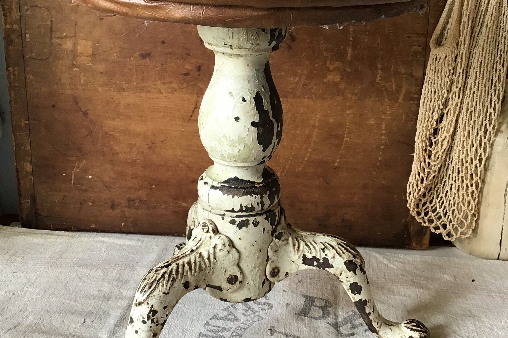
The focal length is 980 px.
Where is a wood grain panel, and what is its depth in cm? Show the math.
Position in the image: (159, 96)
Edges: (14, 105), (413, 115)
Span in the image = sqrt((413 - 14)^2 + (115 - 105)^2) = 399 px
True span: about 53.1 cm
Depth = focal length * true span / span in the image = 980 * 53.1 / 399 = 130.4 cm
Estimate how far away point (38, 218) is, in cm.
138.6
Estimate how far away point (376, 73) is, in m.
1.264
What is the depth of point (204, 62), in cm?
128.0
